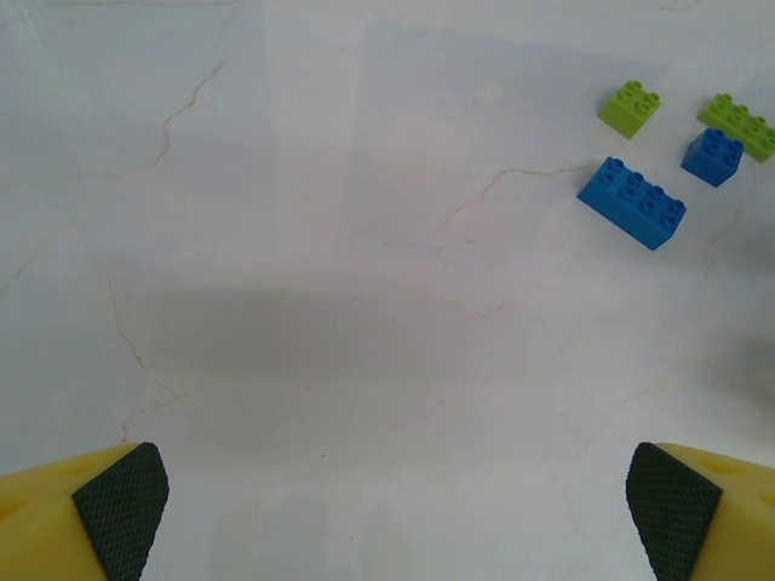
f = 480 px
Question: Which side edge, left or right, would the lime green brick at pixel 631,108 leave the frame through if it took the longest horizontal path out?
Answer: left

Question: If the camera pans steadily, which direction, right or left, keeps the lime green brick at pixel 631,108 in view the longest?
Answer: right

